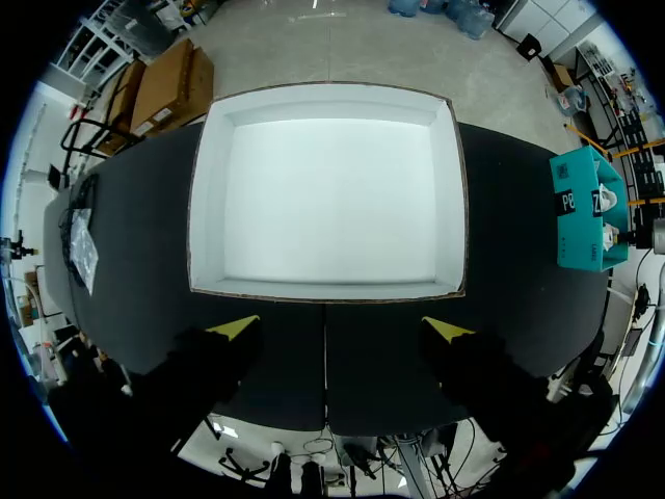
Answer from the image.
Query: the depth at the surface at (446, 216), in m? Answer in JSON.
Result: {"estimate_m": 0.307}
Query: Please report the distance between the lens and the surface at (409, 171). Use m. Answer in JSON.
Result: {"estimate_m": 0.349}
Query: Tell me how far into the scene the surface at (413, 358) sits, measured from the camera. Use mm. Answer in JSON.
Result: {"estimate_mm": 357}
